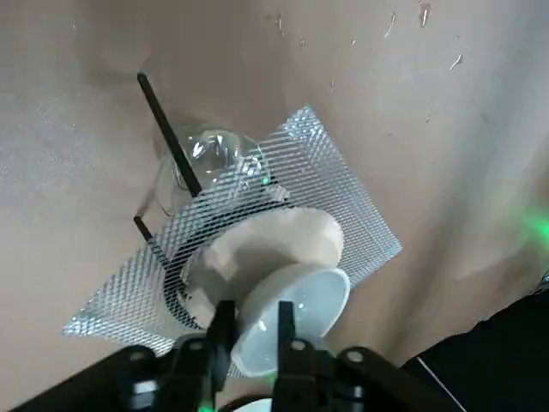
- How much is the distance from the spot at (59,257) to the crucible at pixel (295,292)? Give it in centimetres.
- 20.2 cm.
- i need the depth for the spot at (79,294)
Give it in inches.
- 10.9 in.
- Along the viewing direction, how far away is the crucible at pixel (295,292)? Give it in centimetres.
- 14.2 cm.
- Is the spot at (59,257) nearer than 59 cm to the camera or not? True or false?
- True.
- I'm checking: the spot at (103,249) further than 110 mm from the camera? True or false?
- True.
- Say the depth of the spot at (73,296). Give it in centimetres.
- 27.4 cm.
